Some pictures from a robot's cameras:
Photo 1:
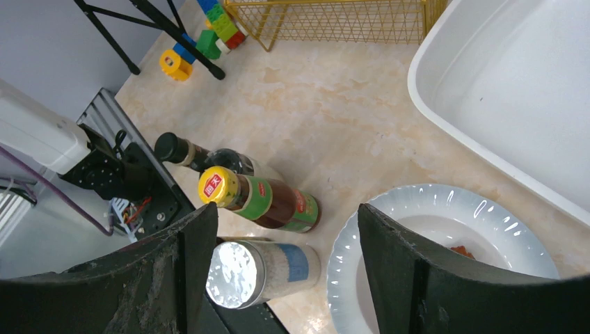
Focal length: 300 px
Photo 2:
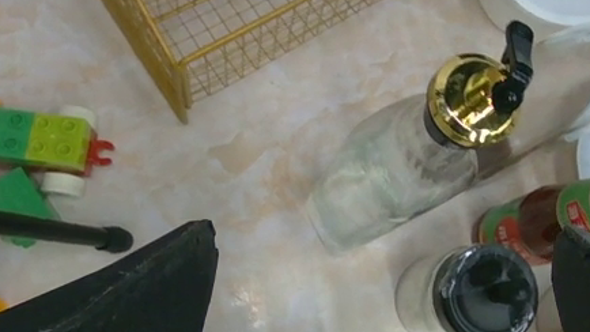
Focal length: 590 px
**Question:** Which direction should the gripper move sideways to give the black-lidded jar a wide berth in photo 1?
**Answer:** right

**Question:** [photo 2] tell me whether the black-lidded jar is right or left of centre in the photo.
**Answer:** right

